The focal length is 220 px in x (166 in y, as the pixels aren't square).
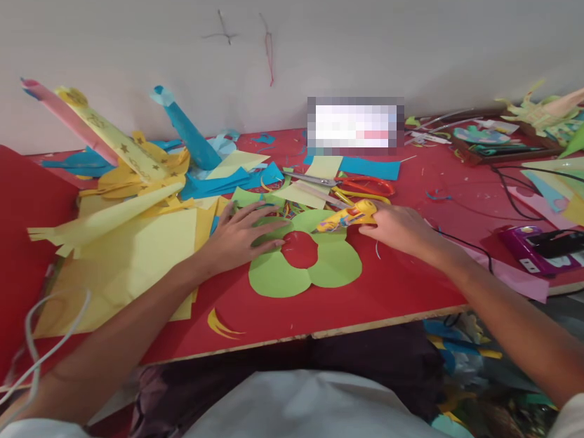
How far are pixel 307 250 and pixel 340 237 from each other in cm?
6.4

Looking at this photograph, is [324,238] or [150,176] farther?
[150,176]

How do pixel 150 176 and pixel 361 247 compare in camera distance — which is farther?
pixel 150 176

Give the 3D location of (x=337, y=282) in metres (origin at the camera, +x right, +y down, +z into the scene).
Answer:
(0.070, 0.128, 0.346)

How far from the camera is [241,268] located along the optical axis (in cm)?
36.3

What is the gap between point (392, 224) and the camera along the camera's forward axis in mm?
319

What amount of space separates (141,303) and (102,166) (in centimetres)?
43.0

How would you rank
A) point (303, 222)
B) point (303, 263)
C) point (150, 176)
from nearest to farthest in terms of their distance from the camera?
point (303, 263) < point (303, 222) < point (150, 176)

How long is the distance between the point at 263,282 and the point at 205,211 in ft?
0.661

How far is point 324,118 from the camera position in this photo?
0.467m

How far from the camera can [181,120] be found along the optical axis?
0.369 m

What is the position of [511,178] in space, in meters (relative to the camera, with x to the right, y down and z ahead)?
(0.486, -0.118, 0.492)

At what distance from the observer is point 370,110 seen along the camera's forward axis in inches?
19.10

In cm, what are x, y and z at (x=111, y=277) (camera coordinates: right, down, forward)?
(-29.0, 12.4, 35.9)

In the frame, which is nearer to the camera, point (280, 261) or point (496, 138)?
point (280, 261)

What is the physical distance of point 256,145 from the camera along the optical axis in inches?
20.63

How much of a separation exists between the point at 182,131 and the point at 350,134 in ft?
1.130

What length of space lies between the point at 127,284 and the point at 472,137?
32.38 inches

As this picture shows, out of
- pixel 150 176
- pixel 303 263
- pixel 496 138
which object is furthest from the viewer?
pixel 496 138

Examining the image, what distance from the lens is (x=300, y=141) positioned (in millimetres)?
534

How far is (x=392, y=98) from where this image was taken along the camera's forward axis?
486mm

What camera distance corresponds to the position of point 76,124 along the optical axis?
1.172 feet

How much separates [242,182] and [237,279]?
9.88 inches
